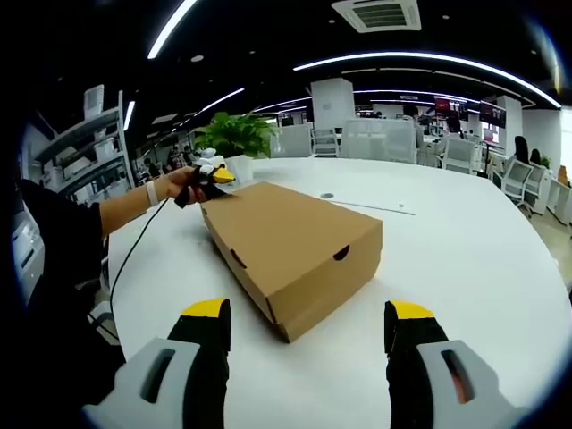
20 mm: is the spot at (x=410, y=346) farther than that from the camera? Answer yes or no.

Yes.

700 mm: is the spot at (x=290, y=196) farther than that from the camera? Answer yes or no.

No.

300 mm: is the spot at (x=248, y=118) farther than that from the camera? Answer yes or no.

Yes.

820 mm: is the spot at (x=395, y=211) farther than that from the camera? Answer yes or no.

No.

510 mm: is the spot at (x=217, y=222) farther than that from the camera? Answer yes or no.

No.

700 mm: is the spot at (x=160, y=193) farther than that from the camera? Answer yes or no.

No.

